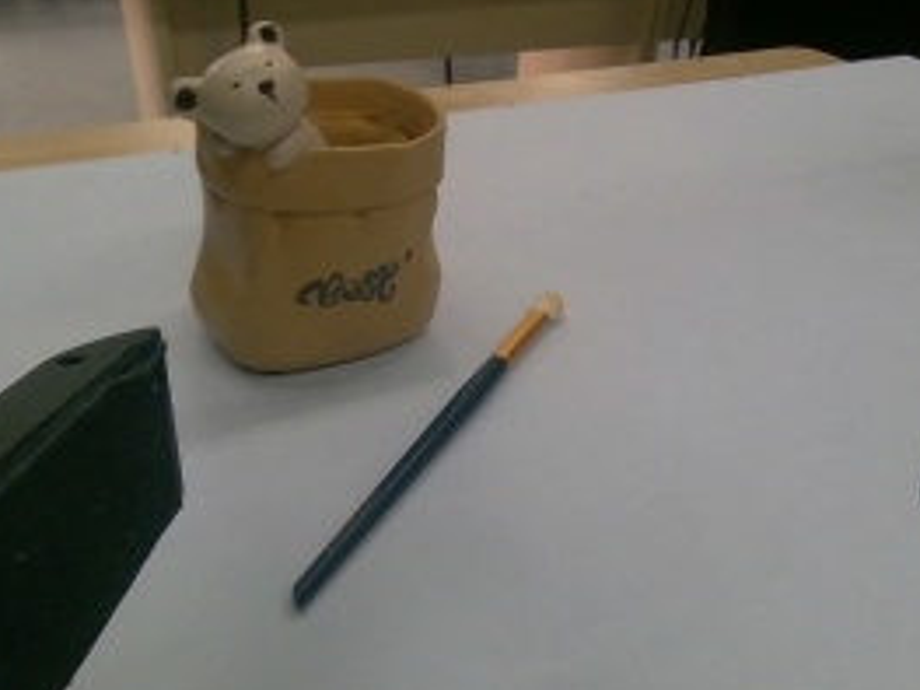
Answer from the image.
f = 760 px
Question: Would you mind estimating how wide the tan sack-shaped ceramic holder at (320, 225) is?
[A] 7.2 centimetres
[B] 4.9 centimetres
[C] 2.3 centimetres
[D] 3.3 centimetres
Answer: [A] 7.2 centimetres

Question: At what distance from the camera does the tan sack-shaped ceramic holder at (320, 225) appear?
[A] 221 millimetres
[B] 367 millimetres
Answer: [A] 221 millimetres

